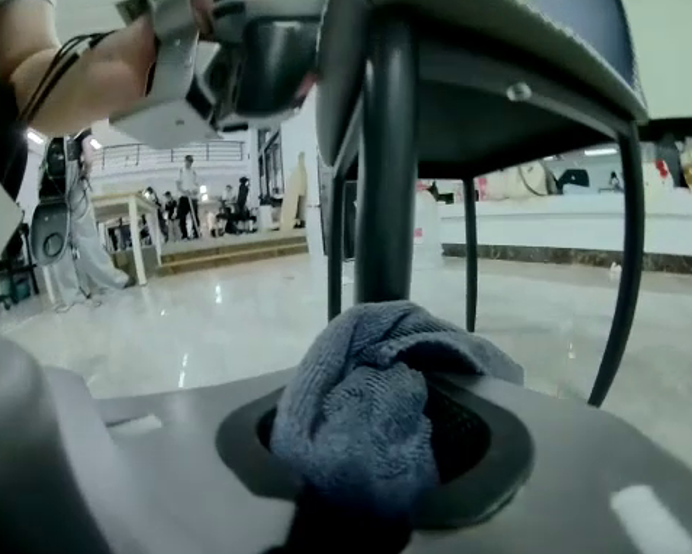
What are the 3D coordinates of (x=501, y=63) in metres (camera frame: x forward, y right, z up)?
(0.075, 0.089, 0.130)

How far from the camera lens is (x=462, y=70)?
8.5 cm

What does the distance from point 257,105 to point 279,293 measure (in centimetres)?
100.5

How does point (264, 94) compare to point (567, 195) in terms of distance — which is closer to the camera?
point (264, 94)

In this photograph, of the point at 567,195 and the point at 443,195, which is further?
the point at 443,195

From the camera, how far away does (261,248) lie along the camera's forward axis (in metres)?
2.52

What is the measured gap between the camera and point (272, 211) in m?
4.32

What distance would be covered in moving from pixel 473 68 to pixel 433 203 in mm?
1213

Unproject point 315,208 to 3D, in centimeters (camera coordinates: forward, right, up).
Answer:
(208.5, -30.8, 66.5)

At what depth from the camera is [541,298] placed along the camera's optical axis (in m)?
0.57

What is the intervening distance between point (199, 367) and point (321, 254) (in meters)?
1.69

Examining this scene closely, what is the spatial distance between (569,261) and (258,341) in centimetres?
148.9

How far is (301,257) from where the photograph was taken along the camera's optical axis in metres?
2.33

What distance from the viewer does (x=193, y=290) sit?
1.31 metres

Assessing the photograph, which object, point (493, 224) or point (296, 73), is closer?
point (296, 73)

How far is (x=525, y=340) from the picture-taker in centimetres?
39.8

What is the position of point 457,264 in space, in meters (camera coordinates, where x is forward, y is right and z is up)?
(1.246, 0.691, 0.069)

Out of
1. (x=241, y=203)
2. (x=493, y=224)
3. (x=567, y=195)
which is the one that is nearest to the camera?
(x=567, y=195)

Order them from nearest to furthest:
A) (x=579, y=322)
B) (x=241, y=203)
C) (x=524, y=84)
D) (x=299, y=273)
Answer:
(x=524, y=84) < (x=579, y=322) < (x=299, y=273) < (x=241, y=203)

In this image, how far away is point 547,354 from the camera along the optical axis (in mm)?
327

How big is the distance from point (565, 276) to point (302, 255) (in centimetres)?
223.9

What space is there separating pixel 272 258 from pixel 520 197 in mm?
2369

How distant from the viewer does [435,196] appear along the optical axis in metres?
1.68
